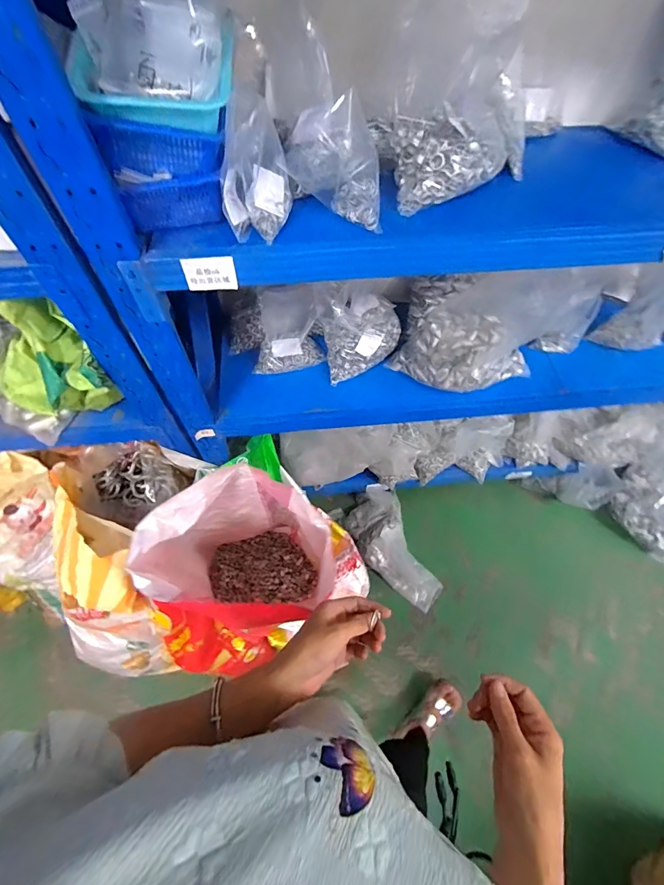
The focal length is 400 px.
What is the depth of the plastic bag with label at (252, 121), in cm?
55.9
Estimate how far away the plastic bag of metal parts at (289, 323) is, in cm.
101.3
